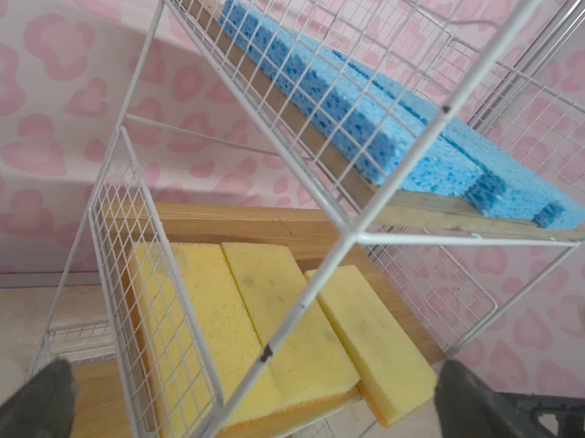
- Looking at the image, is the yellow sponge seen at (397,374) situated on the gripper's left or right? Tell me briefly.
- From what I can see, right.
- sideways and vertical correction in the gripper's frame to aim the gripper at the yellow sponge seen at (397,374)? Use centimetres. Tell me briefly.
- You'd move 11.2 centimeters right and 16.7 centimeters down.
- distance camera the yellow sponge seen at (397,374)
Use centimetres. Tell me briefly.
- About 27.9 centimeters.
